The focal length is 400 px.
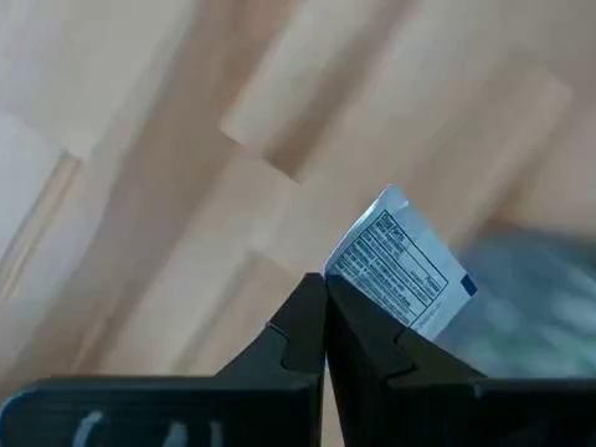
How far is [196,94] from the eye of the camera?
0.207 m

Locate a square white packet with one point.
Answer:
[401, 253]

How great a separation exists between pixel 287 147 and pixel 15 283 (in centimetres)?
16.8

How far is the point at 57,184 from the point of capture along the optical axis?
210mm

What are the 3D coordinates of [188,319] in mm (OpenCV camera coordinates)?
(-63, 56, 230)

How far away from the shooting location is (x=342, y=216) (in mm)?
226

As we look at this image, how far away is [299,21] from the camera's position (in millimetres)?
204

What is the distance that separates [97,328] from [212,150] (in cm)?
12.2

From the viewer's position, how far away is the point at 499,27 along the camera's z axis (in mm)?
213

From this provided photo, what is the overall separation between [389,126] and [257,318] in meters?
0.131

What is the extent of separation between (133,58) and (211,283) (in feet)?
0.409

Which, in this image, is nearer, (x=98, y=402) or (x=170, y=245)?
(x=98, y=402)

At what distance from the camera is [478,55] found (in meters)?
0.215

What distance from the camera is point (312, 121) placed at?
8.45 inches

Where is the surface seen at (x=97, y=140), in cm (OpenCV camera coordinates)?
(-10.4, -4.3, 20.7)

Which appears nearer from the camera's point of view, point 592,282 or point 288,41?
point 288,41

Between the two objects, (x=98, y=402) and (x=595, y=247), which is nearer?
(x=98, y=402)

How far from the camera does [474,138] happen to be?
0.734 ft
